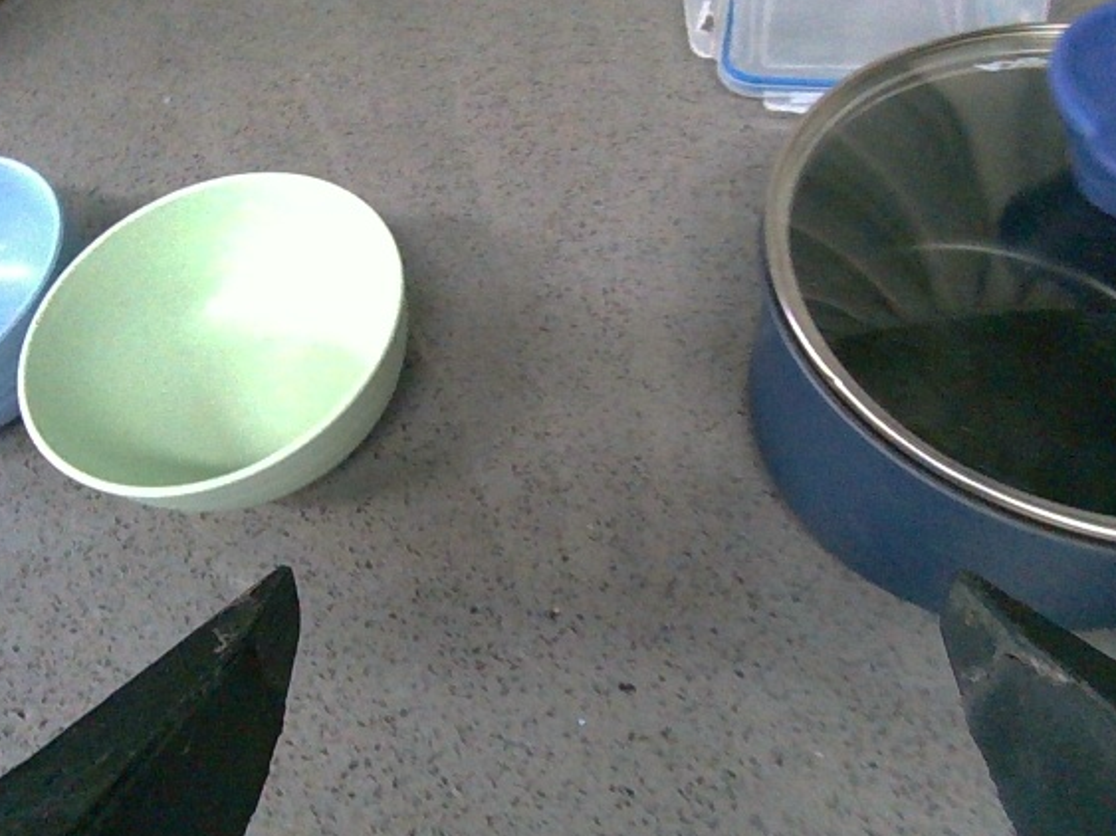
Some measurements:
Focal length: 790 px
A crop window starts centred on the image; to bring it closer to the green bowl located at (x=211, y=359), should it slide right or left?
left
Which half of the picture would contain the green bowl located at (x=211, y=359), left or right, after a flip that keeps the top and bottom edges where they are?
right
